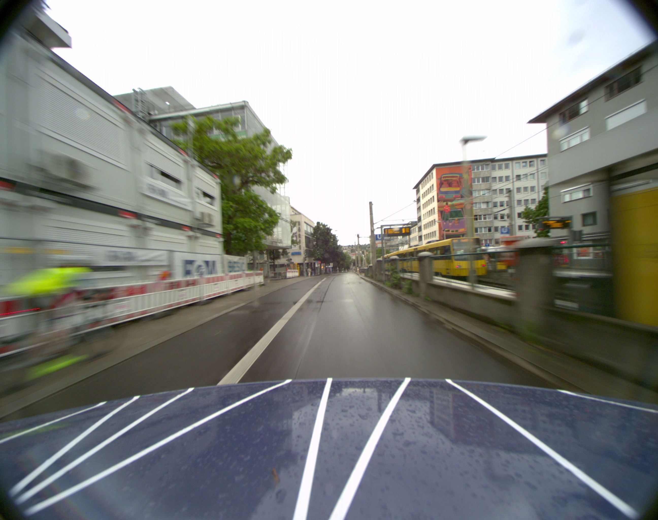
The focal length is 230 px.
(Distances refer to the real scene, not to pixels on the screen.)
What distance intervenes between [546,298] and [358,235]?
43789mm

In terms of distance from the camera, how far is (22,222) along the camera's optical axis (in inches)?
158

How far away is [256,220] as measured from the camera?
590 inches

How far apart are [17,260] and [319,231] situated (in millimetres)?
49835

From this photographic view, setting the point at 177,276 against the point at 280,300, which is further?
the point at 280,300

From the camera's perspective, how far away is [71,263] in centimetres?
476

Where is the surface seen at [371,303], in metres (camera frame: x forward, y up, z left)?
(9.17, -1.60, -1.64)

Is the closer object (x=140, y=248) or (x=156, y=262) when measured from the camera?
(x=140, y=248)

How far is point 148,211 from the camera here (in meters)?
6.85

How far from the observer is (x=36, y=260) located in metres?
4.22

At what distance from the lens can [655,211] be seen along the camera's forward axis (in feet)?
8.22

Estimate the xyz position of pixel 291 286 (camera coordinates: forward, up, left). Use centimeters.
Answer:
(1678, -175, 281)

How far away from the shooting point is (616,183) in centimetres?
292

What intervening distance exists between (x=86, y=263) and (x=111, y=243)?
2.57 feet

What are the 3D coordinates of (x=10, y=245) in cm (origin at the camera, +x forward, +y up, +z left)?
(386, 28, 535)

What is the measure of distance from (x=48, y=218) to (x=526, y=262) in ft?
28.0

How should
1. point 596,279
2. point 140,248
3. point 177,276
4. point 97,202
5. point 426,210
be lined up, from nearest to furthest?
1. point 596,279
2. point 97,202
3. point 140,248
4. point 177,276
5. point 426,210

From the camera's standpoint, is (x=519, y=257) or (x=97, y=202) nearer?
(x=519, y=257)

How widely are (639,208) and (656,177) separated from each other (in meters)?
0.59

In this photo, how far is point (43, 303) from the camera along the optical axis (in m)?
3.08

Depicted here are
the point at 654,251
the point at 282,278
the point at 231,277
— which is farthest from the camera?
the point at 282,278

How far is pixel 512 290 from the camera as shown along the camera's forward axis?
4216 millimetres

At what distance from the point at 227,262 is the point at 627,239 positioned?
12.2 metres
